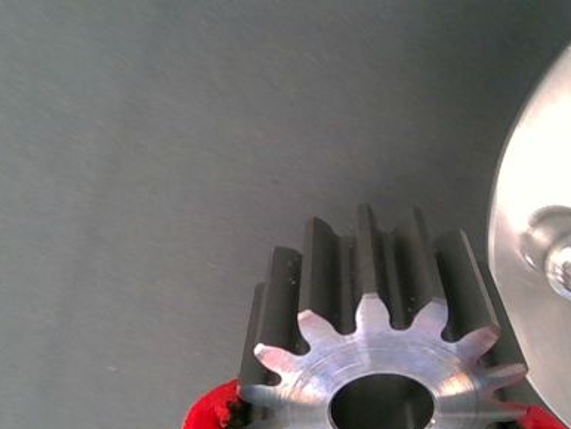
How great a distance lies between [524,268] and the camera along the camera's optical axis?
13.3 centimetres

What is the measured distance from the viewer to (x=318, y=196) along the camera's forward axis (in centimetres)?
14.9

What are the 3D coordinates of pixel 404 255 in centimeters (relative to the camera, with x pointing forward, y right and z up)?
(8.8, 1.8, -0.6)

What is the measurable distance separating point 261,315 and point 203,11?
9.0 cm

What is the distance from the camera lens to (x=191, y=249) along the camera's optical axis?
159 millimetres

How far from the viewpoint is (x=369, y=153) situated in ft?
0.473

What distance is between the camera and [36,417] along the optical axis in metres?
0.179

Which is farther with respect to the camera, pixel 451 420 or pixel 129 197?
pixel 129 197

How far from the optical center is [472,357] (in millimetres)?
78

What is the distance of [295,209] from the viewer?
15.1 cm

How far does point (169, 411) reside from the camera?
170 mm

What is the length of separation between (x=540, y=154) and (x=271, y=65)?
6.7cm

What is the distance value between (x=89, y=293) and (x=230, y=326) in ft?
0.138

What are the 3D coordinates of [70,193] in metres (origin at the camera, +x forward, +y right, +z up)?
(0.162, -0.059, 0.006)

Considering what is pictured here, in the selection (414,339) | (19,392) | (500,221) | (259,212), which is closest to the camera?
(414,339)

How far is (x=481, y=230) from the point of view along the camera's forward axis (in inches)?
5.57

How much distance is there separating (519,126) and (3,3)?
0.431 feet

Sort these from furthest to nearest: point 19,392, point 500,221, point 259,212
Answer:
point 19,392, point 259,212, point 500,221

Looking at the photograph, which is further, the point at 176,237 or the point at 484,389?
the point at 176,237

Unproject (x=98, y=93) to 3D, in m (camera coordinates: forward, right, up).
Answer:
(0.155, -0.048, 0.031)

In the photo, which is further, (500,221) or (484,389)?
(500,221)

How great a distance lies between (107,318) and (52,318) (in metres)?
0.017
